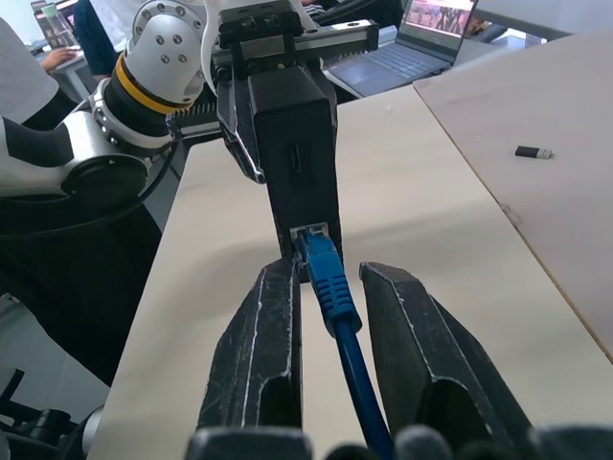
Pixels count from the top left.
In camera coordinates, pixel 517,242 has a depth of 334 mm.
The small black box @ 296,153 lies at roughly 107 mm from the camera.
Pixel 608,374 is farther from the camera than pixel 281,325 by 175 mm.
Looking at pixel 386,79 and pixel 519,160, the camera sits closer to pixel 519,160.
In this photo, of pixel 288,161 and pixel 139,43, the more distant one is pixel 139,43.
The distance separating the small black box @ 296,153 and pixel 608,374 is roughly 270 mm.
